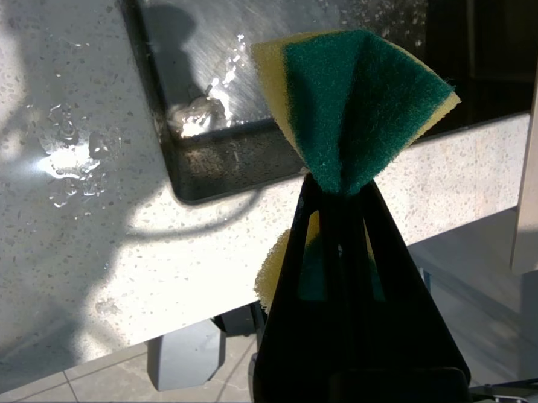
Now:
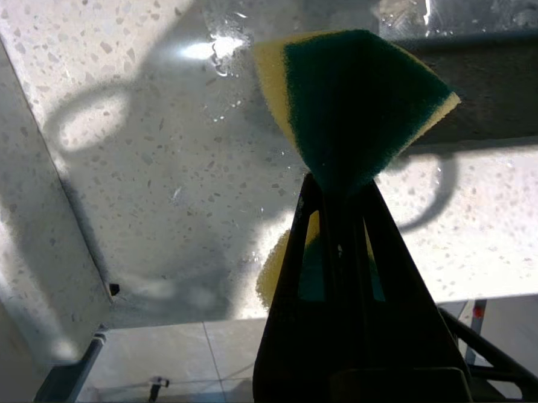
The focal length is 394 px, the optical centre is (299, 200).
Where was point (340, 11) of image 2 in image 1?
[130, 128]
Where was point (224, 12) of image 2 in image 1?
[55, 138]
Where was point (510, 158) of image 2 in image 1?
[262, 194]
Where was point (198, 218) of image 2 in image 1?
[58, 277]
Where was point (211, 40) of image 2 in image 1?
[48, 155]
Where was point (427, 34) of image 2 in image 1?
[229, 125]
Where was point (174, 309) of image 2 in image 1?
[49, 360]
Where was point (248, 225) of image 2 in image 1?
[98, 274]
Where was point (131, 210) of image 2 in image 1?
[1, 283]
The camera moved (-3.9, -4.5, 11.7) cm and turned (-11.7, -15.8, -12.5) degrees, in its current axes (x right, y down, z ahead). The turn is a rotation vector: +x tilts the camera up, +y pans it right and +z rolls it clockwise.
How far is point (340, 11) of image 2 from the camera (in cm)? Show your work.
In image 1: (130, 128)
Lens distortion: small
With the camera's turn undone = (130, 128) rotated by (11.7, 15.8, 12.5) degrees = (268, 25)
Disparity in x = 268 − 340 = -72 px
Pixels from centre = 268 − 299 = -31 px
Depth = (focal length × move right − pixels from centre × move ahead) / disparity = (394 × (-3.9) − (-31) × 11.7) / (-72) = (-1536.6 − (-362.7)) / (-72) = -1173.9 / (-72) = 16.3 cm
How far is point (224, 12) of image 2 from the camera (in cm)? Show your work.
In image 1: (55, 138)
Lens distortion: small
With the camera's turn undone = (55, 138) rotated by (11.7, 15.8, 12.5) degrees = (201, 26)
Disparity in x = 201 − 224 = -23 px
Pixels from centre = 201 − 299 = -98 px
Depth = (focal length × move right − pixels from centre × move ahead) / disparity = (394 × (-3.9) − (-98) × 11.7) / (-23) = (-1536.6 − (-1146.6)) / (-23) = -390 / (-23) = 17.0 cm
